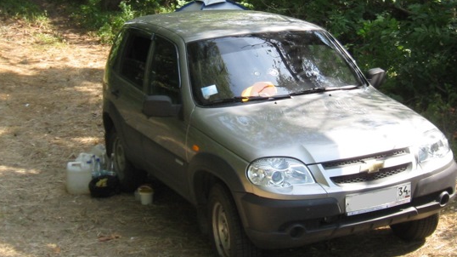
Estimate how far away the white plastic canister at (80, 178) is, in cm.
766.0
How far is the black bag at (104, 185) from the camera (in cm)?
750.4
